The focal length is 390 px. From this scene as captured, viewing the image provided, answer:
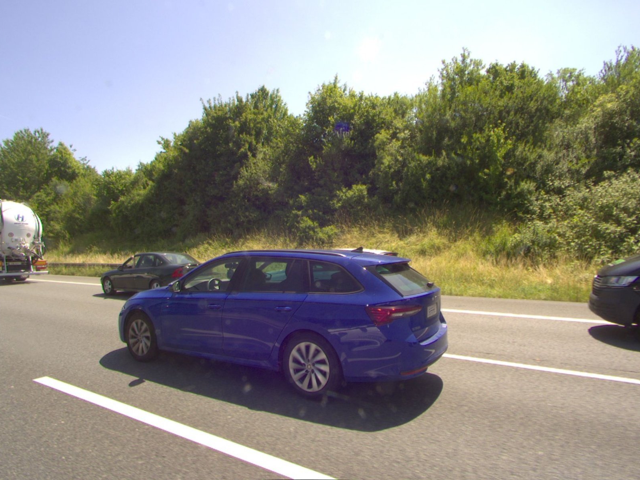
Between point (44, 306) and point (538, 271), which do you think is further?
point (538, 271)

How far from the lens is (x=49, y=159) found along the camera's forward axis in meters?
45.6

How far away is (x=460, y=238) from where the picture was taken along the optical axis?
59.8ft

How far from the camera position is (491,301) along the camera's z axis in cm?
1105

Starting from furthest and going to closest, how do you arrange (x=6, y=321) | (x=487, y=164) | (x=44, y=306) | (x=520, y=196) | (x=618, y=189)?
(x=487, y=164) > (x=520, y=196) > (x=618, y=189) > (x=44, y=306) > (x=6, y=321)

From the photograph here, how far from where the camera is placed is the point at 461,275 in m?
14.3

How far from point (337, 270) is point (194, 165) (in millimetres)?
28182

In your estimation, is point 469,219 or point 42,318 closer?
point 42,318

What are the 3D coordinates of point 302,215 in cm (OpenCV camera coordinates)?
(-109, -146, 2377)

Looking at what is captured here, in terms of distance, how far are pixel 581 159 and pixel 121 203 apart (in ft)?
104

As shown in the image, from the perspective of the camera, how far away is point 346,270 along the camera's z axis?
4.07m

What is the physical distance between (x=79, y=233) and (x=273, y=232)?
80.1 feet

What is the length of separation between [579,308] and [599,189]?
27.3 ft

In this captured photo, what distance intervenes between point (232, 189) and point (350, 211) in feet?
29.8

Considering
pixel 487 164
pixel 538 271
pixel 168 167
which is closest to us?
pixel 538 271

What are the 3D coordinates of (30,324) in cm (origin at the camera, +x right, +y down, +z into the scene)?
(-600, 168, 790)

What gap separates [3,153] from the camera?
156ft

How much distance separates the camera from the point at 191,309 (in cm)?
465

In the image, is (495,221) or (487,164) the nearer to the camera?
(495,221)

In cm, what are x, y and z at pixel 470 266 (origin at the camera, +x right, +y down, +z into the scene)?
(532, 90, 1416)

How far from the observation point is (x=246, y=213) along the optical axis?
2560cm

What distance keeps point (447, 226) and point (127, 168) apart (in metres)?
32.4

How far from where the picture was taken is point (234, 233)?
25787 millimetres
